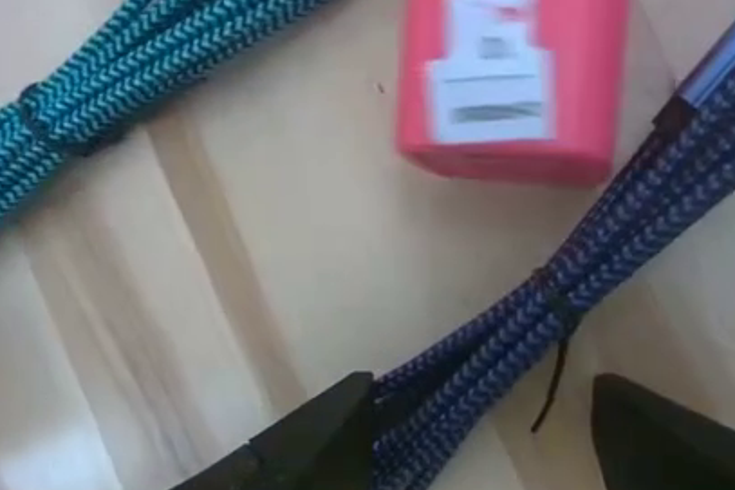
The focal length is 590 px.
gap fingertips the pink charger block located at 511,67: 6 cm
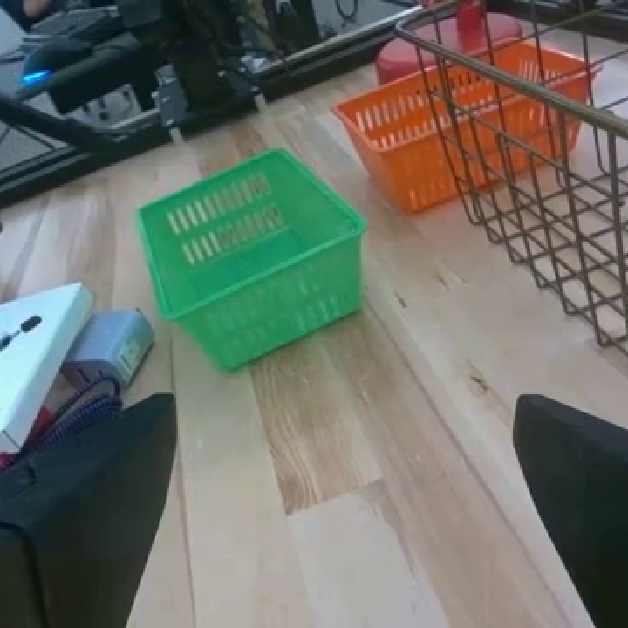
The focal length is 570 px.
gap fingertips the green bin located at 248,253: 31 cm
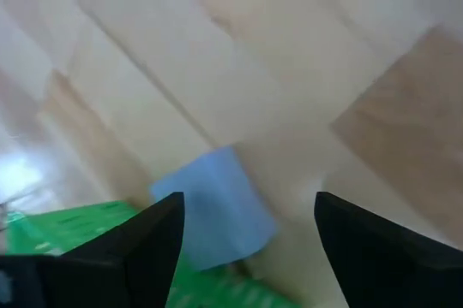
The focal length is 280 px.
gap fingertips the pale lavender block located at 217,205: 2 cm
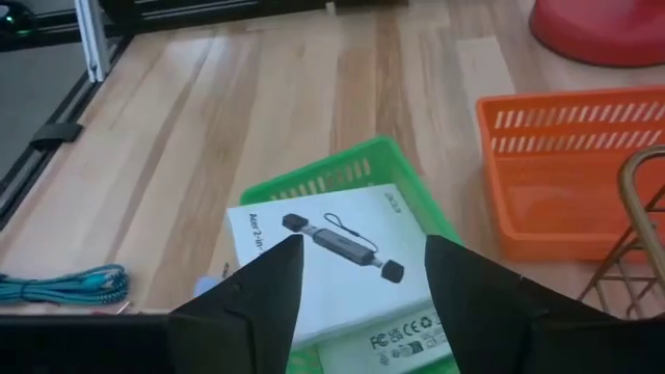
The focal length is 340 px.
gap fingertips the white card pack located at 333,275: 7 cm
